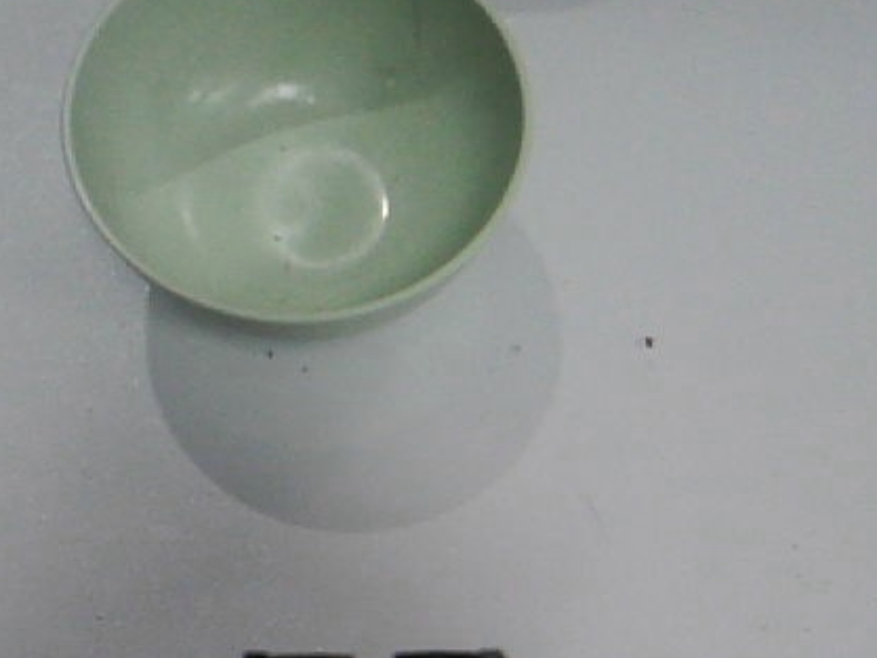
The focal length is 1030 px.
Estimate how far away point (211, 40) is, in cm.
35.1
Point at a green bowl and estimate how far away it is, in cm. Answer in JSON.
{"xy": [293, 141], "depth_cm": 36.7}
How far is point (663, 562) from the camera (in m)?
0.321
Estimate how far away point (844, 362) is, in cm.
34.2
